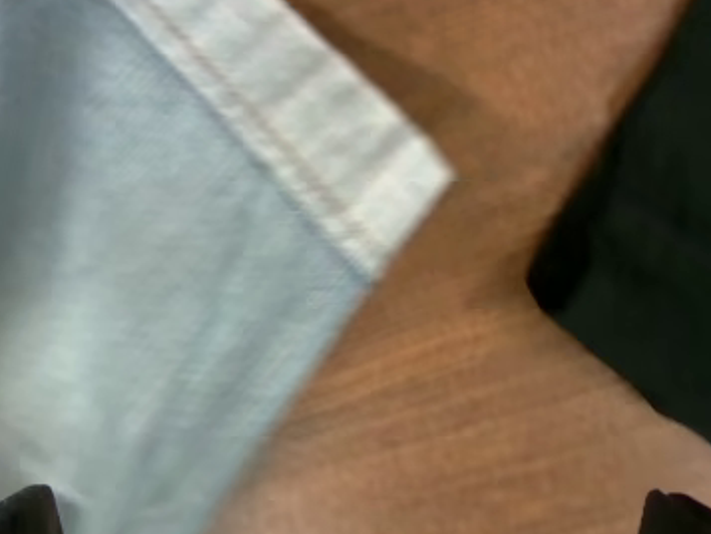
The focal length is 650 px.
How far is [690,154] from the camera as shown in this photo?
187mm

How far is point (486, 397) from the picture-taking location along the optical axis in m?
0.205

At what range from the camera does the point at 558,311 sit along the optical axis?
19.5 centimetres

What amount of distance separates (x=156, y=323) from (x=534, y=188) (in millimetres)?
125

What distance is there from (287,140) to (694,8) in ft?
0.401

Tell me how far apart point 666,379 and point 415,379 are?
0.256 feet

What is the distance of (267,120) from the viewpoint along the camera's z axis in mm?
194

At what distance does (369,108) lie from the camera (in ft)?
0.631

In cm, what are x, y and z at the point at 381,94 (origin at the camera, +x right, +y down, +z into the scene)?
(0.8, -5.1, 19.2)

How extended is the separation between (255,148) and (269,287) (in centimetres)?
4.3

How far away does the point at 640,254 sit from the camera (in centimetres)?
19.1

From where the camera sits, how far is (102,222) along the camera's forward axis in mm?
201

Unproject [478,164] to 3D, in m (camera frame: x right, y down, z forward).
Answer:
(0.037, -0.031, 0.194)

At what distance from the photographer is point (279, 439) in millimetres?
210

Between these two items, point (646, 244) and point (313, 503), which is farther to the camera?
point (313, 503)

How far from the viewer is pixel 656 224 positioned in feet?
0.622

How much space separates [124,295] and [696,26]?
18.8cm

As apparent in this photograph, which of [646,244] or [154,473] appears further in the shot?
[154,473]

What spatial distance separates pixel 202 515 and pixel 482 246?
128mm

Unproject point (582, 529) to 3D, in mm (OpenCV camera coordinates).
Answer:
(76, 87, 211)
